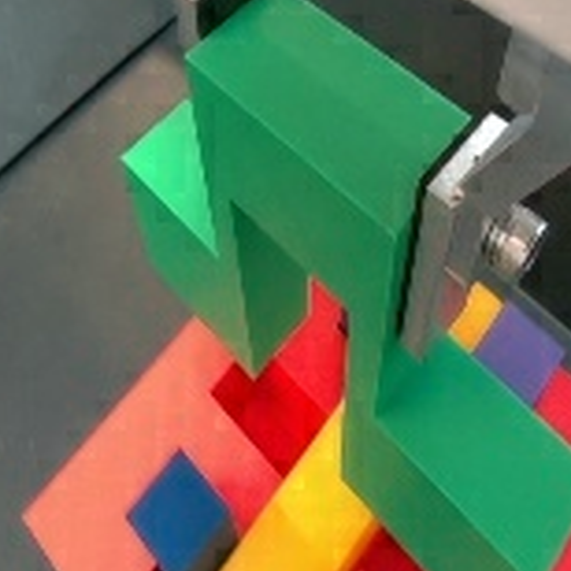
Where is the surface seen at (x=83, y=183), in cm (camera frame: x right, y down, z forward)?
(-15.3, -5.8, 44.5)

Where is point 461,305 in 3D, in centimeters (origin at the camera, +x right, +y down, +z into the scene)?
(3.9, 0.3, 12.6)

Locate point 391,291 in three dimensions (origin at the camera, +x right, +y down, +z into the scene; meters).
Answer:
(0.022, 0.001, 0.123)

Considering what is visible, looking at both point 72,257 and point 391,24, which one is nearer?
point 391,24

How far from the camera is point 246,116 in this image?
13.3 centimetres

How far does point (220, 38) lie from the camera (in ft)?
0.471

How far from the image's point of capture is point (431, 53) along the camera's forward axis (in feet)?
1.208

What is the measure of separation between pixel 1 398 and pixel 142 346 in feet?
0.303

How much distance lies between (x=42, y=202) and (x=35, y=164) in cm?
3.1

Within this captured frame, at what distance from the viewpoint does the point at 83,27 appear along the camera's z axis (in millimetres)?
480

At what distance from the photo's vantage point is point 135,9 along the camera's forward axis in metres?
0.502

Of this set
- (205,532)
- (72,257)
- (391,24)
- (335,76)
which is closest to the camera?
(335,76)

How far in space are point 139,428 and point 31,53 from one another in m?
0.278

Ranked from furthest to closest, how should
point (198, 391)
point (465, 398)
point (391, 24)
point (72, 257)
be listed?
point (72, 257) → point (391, 24) → point (198, 391) → point (465, 398)

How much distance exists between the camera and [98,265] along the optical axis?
412mm

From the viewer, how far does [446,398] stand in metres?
0.158

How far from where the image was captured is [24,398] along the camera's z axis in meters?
0.369

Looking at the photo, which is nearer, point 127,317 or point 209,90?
point 209,90

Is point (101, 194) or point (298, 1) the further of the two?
point (101, 194)

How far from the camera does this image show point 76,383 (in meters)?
0.372

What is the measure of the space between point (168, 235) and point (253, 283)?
0.041 m

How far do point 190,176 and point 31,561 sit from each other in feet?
0.729

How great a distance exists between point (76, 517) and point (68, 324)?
13.7cm
